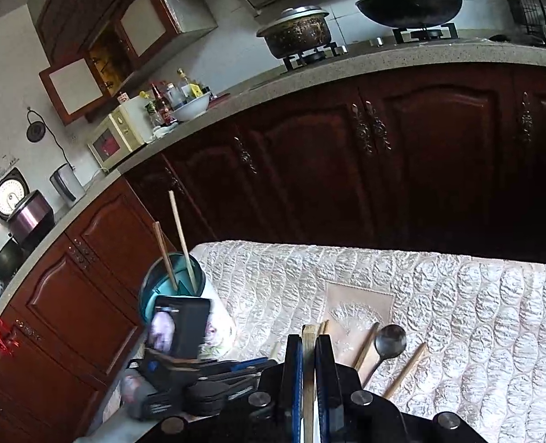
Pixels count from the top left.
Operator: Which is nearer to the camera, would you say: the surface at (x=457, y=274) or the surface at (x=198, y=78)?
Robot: surface at (x=457, y=274)
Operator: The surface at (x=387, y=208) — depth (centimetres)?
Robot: 81.3
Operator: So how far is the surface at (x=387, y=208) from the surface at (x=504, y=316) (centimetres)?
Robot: 62.0
